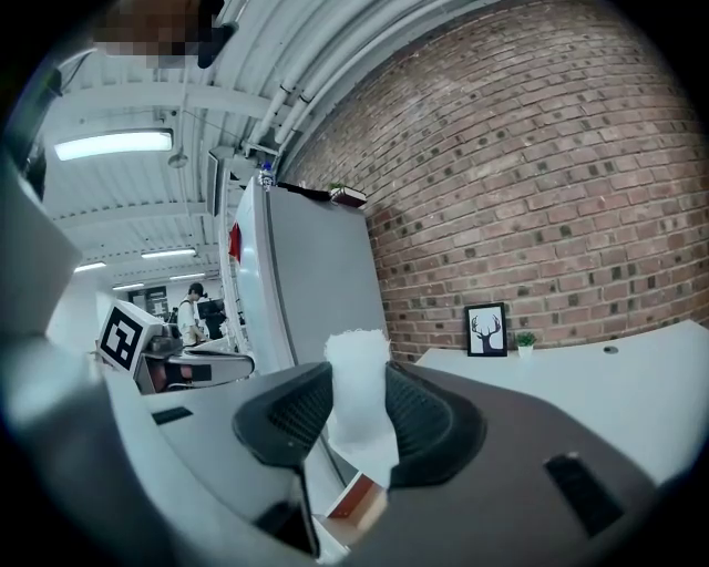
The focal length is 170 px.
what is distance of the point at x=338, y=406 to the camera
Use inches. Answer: 3.9 inches
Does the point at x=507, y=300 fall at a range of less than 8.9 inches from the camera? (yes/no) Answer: no
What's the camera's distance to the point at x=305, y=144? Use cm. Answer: 130.2 centimetres
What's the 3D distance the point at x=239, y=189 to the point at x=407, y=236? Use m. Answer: 1.090 metres
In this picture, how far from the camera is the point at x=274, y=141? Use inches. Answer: 48.3 inches
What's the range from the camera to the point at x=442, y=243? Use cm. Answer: 65.5 centimetres
